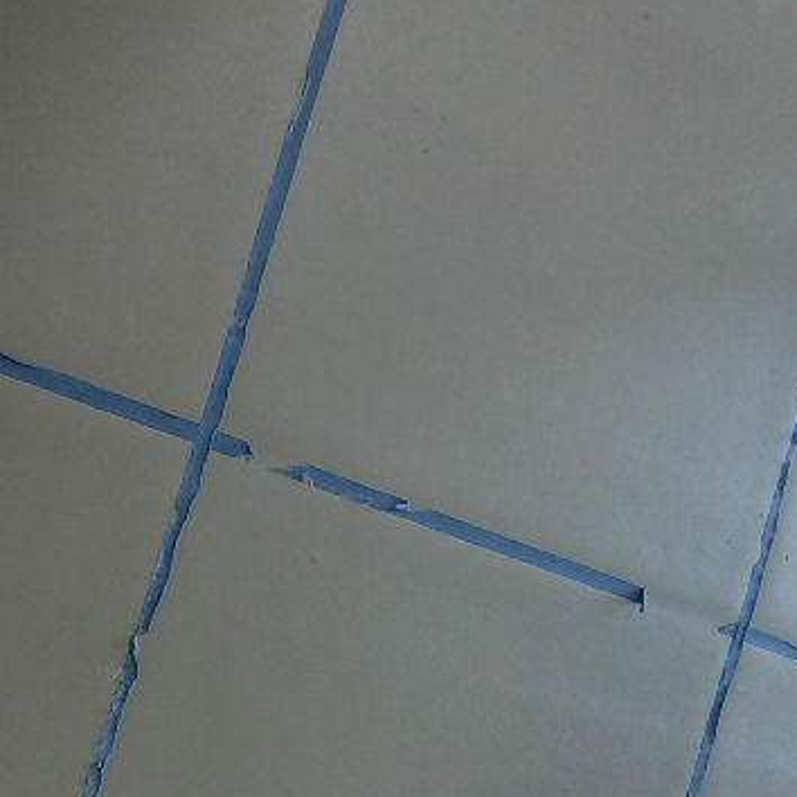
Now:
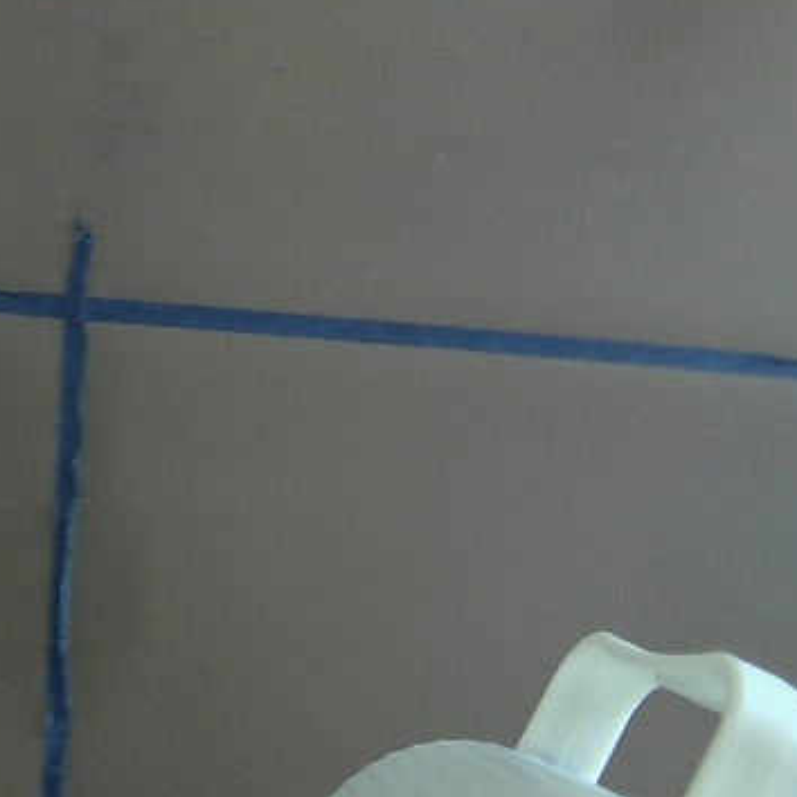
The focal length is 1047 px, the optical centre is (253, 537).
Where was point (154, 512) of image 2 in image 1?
out of view
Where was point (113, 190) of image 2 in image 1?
out of view
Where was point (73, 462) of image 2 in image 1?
out of view
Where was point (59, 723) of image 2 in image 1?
out of view
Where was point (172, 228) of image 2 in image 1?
out of view
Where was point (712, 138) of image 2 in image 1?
[7, 134]
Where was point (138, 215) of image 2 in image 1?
out of view
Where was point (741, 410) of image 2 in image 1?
out of view
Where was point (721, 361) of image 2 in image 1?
out of view
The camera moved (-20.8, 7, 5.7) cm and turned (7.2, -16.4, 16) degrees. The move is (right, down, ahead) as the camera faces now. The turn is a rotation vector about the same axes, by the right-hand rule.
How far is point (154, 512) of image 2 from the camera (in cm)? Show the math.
In image 1: out of view, so can't triangulate
Depth by eye ≈ 40.8 cm
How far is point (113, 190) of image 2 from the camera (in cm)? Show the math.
In image 1: out of view, so can't triangulate
Depth by eye ≈ 42.0 cm
